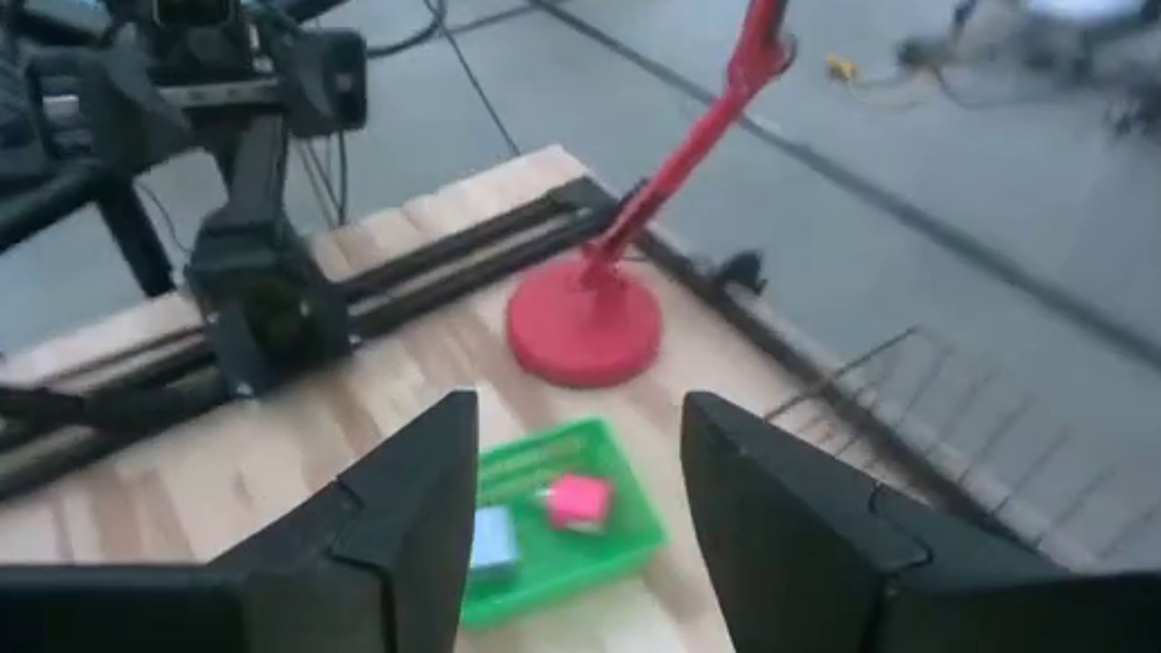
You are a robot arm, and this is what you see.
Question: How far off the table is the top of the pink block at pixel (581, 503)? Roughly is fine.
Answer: approx. 4 centimeters

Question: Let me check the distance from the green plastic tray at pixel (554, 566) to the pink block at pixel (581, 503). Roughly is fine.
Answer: approx. 5 centimeters

